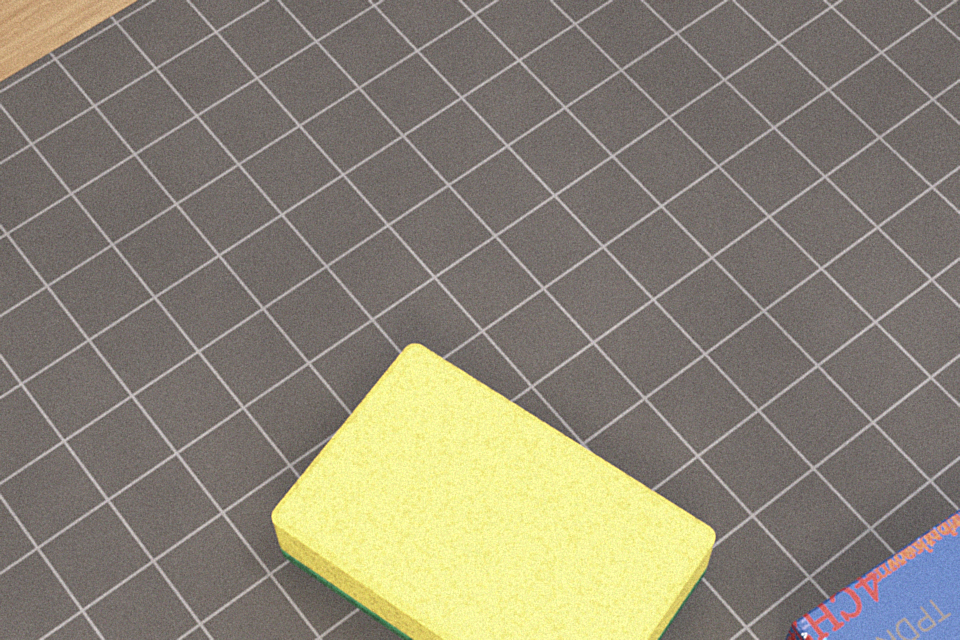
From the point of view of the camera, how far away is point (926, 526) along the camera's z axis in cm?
53.7

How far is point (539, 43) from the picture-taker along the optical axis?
0.619 m

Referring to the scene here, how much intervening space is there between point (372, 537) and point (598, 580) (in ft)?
0.204

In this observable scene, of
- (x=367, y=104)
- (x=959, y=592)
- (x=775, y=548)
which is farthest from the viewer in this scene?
(x=367, y=104)

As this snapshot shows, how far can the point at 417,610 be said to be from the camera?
0.496 meters

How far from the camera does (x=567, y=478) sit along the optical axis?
0.514 m

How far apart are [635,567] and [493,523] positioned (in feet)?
0.132

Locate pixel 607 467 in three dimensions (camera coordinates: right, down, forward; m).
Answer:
(0.035, 0.041, 0.515)

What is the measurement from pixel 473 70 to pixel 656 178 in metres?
0.072

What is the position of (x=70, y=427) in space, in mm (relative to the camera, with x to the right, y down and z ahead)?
(-122, 32, 554)

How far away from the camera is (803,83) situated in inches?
24.05

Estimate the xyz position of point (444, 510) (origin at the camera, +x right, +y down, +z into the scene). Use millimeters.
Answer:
(-10, 52, 509)

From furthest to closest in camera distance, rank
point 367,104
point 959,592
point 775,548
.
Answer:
point 367,104
point 775,548
point 959,592

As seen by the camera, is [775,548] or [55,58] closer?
[775,548]

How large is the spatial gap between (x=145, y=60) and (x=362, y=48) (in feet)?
0.236

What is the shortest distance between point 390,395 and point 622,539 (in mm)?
77

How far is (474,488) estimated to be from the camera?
1.681 feet

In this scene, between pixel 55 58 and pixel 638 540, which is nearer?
pixel 638 540

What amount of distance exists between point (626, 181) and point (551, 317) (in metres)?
0.055

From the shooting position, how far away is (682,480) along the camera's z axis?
1.787 feet

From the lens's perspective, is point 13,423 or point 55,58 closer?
point 13,423

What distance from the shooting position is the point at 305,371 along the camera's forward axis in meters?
0.562

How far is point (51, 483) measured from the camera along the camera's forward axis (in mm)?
546
